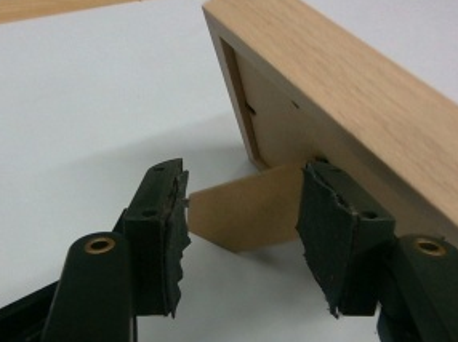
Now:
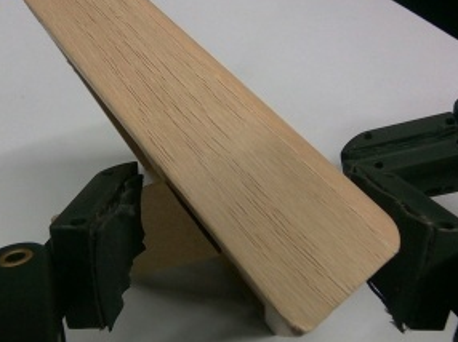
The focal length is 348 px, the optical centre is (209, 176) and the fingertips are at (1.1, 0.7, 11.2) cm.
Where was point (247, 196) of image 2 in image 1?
[431, 154]
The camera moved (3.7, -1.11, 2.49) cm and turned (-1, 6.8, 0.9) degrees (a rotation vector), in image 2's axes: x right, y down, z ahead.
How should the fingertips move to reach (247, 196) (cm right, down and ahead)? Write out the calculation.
Match in image 1: (431, 154)
Lens distortion: small
With the camera's turn undone = (431, 154) rotated by (1, -6.8, -0.9) degrees = (377, 147)
Disparity in x = 377 − 247 = 130 px
Pixels from centre = 377 − 209 = 168 px
Depth = (focal length × move right − pixels from centre × move ahead) / disparity = (348 × 3.7 − 168 × 2.49) / 130 = (1287.6 − 418.32) / 130 = 869.28 / 130 = 6.7 cm
Right of the camera = (x − centre x) × depth / focal length = (247 − 209) × 6.7 / 348 = 0.7 cm
Down from the camera = (y − centre y) × depth / focal length = (196 − 176) × 6.7 / 348 = 0.4 cm
From the fingertips = (right, down, depth) − fingertips = (0.7, 0.4, 6.7) − (1.1, 0.7, 11.2) = (-0.4, -0.3, -4.5) cm
Between the fingers? maybe
